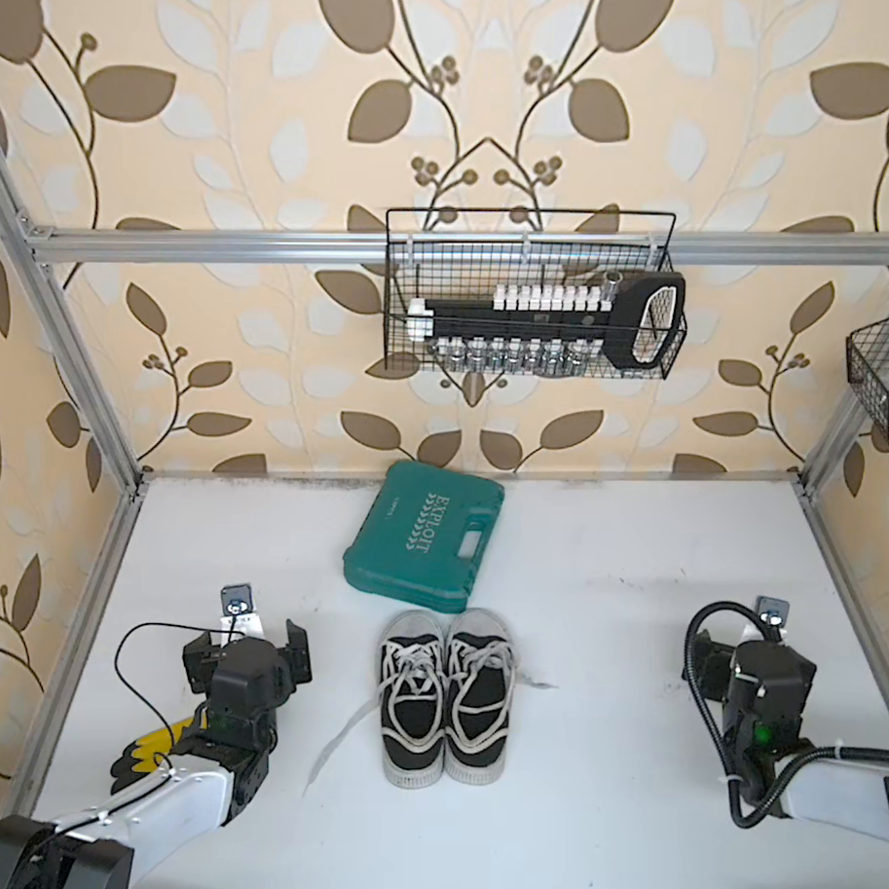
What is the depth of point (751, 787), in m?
0.691
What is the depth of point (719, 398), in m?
1.135
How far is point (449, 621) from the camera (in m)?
1.035
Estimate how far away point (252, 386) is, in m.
1.120
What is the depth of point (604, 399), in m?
1.143
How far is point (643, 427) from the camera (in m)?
1.188
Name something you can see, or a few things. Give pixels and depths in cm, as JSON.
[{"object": "black socket bit holder", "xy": [632, 321], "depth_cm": 85.6}]
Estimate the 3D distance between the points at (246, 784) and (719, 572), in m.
0.779
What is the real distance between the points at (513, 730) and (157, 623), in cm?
46.7
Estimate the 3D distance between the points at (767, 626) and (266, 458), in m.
0.837
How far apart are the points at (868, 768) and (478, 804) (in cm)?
44.1
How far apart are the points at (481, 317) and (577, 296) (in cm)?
11.4
